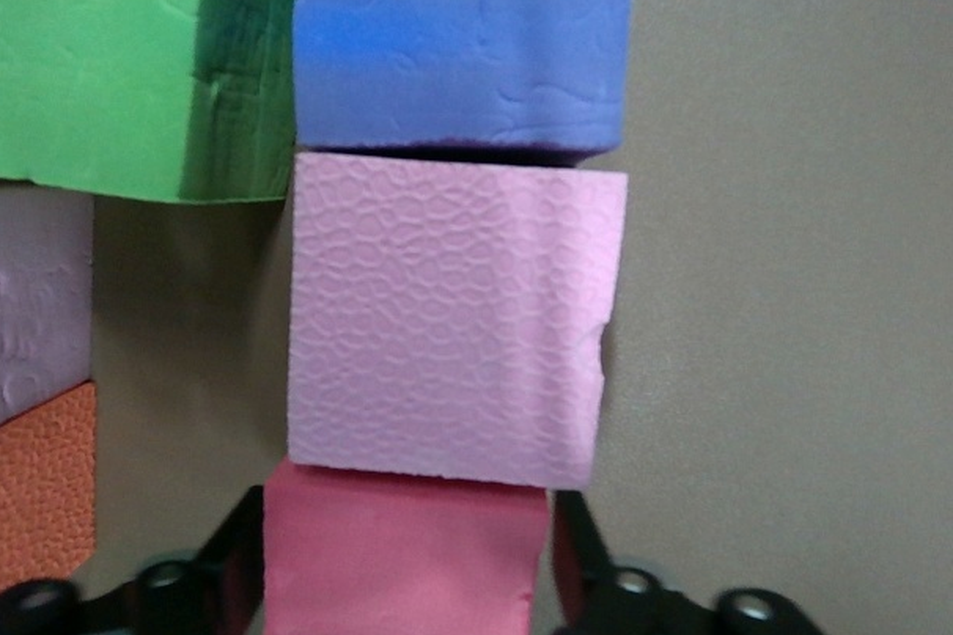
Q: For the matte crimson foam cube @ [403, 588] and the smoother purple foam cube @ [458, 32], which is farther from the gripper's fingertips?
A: The smoother purple foam cube.
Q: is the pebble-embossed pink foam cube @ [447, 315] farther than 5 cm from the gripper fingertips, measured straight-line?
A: Yes.
